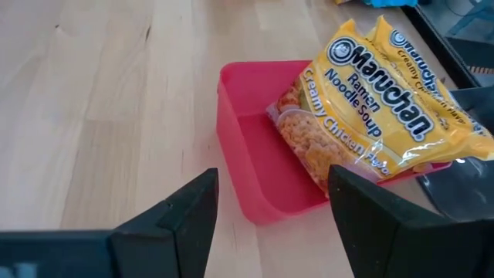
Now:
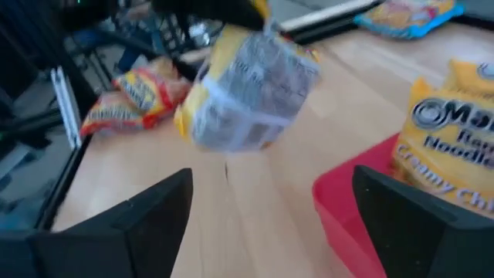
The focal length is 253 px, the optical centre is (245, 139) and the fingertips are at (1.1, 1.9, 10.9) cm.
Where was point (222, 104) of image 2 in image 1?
out of view
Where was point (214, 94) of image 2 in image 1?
out of view
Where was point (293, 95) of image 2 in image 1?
out of view
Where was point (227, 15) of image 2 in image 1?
out of view
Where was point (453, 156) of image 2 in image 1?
[338, 91]
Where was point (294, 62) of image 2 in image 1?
out of view
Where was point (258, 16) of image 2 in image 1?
out of view
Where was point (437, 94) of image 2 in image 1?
[355, 38]
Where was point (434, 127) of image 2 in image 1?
[338, 63]
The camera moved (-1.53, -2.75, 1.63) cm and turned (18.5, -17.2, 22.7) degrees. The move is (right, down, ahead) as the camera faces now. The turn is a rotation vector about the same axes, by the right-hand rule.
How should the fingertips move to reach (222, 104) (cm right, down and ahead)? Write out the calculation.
Match in image 1: out of view, so can't triangulate
Depth by eye ≈ 16.0 cm
Right of the camera = (x - centre x) × depth / focal length = (222 - 245) × 16.0 / 253 = -1.5 cm
Down from the camera = (y - centre y) × depth / focal length = (104 - 139) × 16.0 / 253 = -2.2 cm
From the fingertips = (right, down, depth) - fingertips = (-1.5, -2.2, 16.0) - (1.1, 1.9, 10.9) = (-2.6, -4.1, 5.1) cm
Between the fingers? no
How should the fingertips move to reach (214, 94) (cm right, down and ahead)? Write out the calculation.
Match in image 1: out of view, so can't triangulate
Depth by eye ≈ 16.0 cm
Right of the camera = (x - centre x) × depth / focal length = (214 - 245) × 16.0 / 253 = -2.0 cm
Down from the camera = (y - centre y) × depth / focal length = (94 - 139) × 16.0 / 253 = -2.8 cm
From the fingertips = (right, down, depth) - fingertips = (-2.0, -2.8, 16.0) - (1.1, 1.9, 10.9) = (-3.1, -4.7, 5.1) cm
Between the fingers? no
